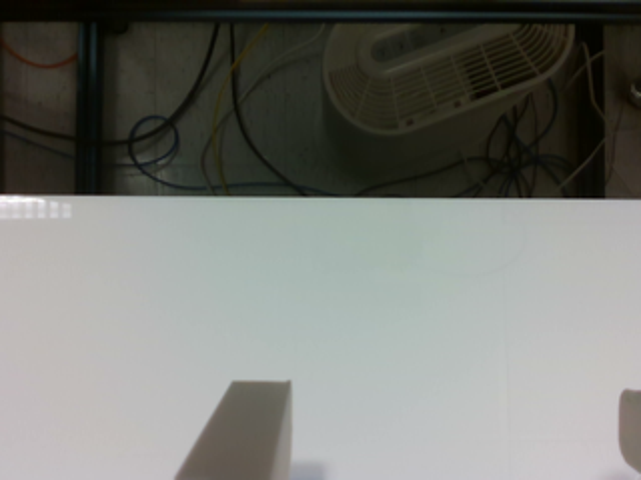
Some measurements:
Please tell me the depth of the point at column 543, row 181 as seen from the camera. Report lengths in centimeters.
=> Around 141.5 centimeters
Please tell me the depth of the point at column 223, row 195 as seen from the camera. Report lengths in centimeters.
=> Around 142.7 centimeters
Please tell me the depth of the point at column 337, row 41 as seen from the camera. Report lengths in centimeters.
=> Around 99.0 centimeters
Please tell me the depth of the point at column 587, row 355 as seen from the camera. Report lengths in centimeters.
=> Around 44.5 centimeters
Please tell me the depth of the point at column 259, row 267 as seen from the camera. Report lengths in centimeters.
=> Around 45.1 centimeters
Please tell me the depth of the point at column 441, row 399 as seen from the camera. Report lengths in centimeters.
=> Around 44.5 centimeters
